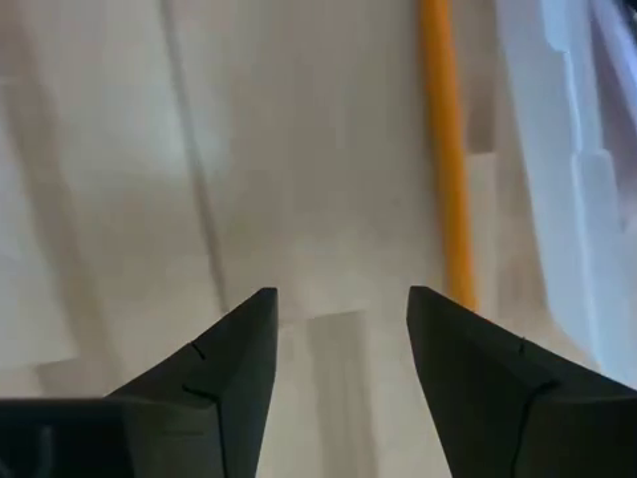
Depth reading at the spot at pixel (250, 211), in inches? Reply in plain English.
It's about 5 inches away.
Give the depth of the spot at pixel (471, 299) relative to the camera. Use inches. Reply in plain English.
About 6 inches from the camera.
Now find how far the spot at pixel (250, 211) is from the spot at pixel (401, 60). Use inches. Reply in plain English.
My estimate is 2 inches.
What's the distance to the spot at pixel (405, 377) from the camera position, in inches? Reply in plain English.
Roughly 6 inches.
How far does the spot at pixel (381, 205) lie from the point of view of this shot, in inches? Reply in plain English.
About 5 inches.
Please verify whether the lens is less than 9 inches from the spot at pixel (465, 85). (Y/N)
Y.
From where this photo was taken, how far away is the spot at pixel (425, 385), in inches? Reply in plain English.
Roughly 4 inches from the viewpoint.
